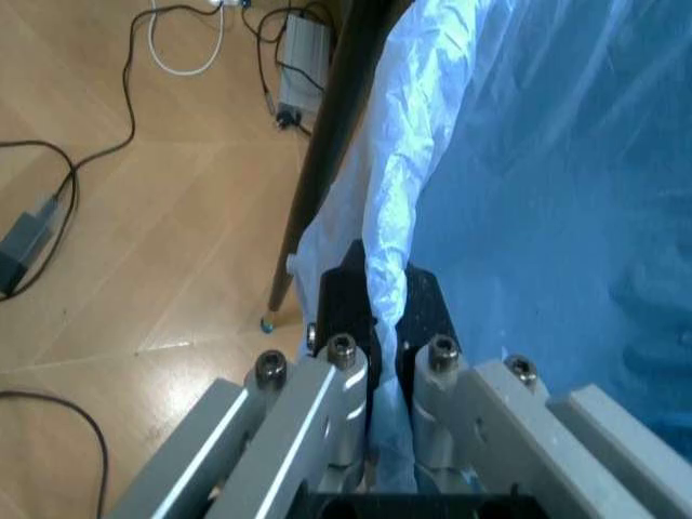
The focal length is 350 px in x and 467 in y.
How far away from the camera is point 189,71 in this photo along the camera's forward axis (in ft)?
3.214

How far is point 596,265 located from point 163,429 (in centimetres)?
78.7

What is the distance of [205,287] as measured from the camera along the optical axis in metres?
0.833

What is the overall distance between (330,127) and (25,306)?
2.459 ft

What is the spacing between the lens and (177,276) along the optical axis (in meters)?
0.823

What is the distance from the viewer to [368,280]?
0.103m

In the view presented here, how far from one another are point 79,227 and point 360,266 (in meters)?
0.918

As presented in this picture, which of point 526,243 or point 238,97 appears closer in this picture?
point 526,243

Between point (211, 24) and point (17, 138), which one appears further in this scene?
point (211, 24)

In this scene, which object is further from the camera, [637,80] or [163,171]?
[163,171]

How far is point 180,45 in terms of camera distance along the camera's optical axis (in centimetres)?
99.4

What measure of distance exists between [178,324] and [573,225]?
790 millimetres

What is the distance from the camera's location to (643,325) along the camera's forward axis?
0.201m

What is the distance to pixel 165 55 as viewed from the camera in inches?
38.33

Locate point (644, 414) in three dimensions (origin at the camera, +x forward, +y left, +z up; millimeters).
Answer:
(195, -167, -66)

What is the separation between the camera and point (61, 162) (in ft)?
2.692

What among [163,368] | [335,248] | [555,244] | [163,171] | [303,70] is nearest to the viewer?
[335,248]

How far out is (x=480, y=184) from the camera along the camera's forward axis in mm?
207

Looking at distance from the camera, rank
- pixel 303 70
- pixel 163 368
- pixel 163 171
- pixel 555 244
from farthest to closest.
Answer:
1. pixel 303 70
2. pixel 163 171
3. pixel 163 368
4. pixel 555 244

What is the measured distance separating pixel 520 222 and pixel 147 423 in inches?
30.73

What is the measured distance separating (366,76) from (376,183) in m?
0.280

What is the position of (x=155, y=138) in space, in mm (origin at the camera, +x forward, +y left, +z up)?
(900, 493, 231)

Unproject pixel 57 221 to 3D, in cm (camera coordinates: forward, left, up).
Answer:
(78.2, 65.1, 6.2)
